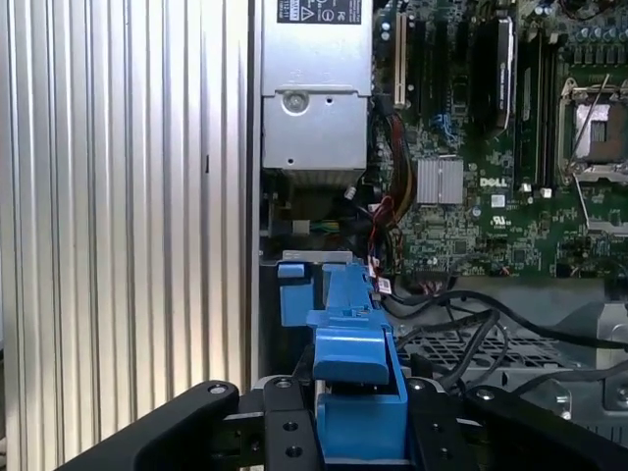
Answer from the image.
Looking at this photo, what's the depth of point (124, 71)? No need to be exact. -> Approximately 40cm
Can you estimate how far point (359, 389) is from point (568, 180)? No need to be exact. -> Approximately 38cm
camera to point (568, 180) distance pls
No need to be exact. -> Approximately 38cm
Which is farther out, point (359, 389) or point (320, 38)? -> Point (320, 38)
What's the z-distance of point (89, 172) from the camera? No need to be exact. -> Approximately 40cm
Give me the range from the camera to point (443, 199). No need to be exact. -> Approximately 37cm
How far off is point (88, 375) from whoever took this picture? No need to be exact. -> Approximately 40cm
